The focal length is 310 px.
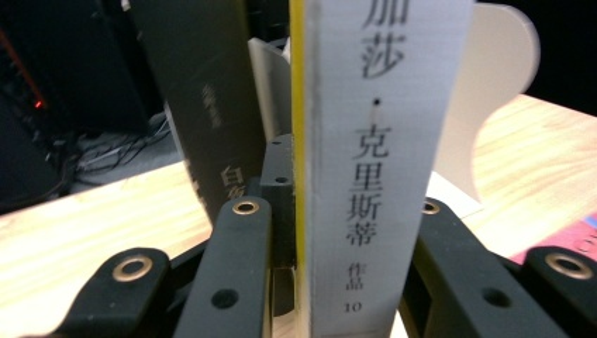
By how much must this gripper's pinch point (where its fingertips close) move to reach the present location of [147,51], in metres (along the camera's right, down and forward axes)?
(-0.066, -0.045, 0.000)

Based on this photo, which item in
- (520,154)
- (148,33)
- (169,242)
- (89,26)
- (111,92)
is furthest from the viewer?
(111,92)

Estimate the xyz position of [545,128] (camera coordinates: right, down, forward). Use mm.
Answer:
(331, -54, 406)

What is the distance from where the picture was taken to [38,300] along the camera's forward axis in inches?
9.84

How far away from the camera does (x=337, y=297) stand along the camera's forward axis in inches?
2.49

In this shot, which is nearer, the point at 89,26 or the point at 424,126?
the point at 424,126

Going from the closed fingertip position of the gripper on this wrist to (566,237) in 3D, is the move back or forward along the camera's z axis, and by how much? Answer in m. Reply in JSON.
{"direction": "forward", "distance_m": 0.088}

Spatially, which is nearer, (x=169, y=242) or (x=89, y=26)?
(x=169, y=242)

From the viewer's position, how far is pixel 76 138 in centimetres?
172.0

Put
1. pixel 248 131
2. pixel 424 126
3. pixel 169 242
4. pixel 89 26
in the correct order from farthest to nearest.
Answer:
1. pixel 89 26
2. pixel 169 242
3. pixel 248 131
4. pixel 424 126

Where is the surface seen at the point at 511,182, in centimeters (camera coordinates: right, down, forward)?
(22.9, 1.4, 32.5)

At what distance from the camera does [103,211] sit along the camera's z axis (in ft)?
1.096

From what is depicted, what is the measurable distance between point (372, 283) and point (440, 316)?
0.013 m

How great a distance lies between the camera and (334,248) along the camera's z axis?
56mm

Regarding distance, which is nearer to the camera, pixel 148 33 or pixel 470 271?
pixel 470 271

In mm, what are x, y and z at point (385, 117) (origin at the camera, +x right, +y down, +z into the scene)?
(12, -7, 43)

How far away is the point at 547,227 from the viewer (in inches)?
10.76

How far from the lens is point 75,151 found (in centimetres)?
159.9

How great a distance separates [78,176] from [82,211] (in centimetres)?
147.4

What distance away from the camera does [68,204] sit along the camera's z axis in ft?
1.145

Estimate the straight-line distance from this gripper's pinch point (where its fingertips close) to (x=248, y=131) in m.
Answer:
0.046

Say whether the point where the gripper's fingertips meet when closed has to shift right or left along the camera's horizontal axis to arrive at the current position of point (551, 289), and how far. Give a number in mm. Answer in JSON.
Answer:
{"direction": "right", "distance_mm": 36}

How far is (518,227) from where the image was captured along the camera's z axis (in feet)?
0.904

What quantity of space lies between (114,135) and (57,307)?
6.088ft

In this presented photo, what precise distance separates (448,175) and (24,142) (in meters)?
1.517

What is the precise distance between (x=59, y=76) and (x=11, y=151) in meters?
0.509

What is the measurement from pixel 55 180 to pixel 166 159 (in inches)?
18.62
